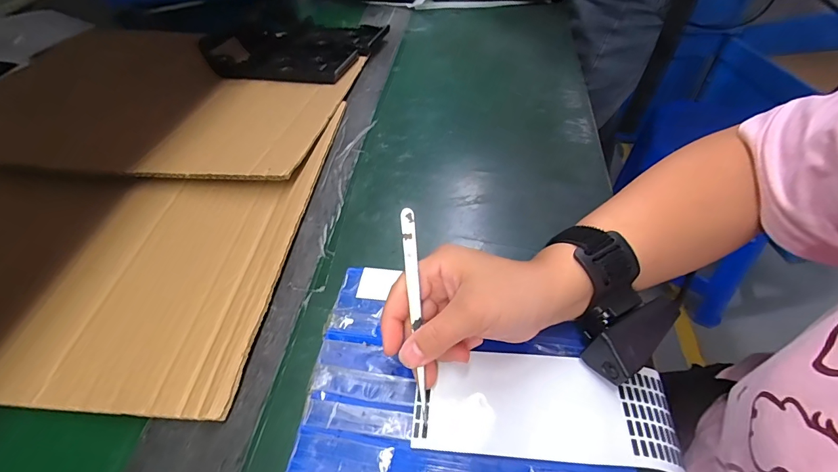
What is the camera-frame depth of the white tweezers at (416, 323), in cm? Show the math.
Edge pixels: (406, 208), (424, 421)
Real size parallel to the image plane ≈ 13.5 cm
Apparent size = √((424 - 406)² + (421 - 208)²) = 214 px
Focal length ≈ 410 px
Distance from the camera = focal length · real size / apparent size = 410 · 13.5 / 214 = 25.9 cm
